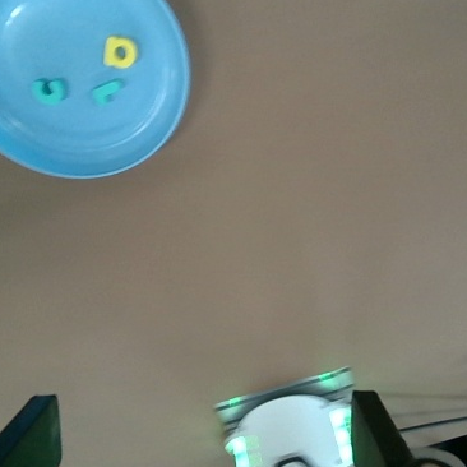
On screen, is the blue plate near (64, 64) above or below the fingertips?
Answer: above
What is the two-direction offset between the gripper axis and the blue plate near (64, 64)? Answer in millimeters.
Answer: 141 mm to the left and 170 mm up
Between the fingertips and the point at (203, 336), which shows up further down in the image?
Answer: the fingertips
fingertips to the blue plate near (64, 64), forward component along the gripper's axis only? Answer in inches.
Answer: 10.9 in
